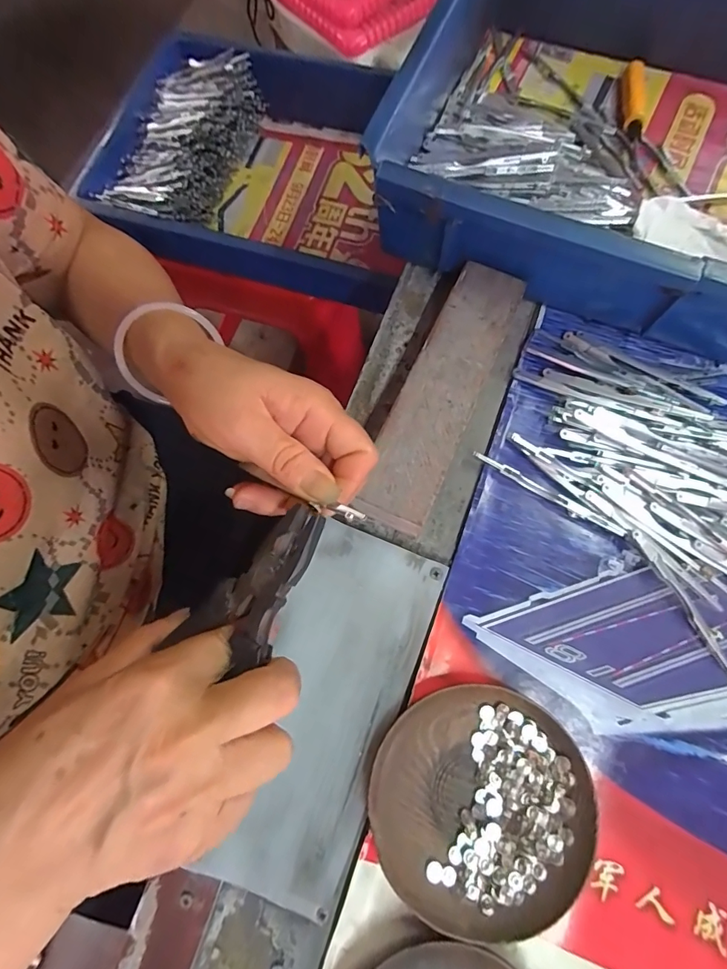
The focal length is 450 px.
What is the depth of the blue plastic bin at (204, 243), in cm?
55.2
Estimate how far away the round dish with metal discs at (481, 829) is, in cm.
24.3
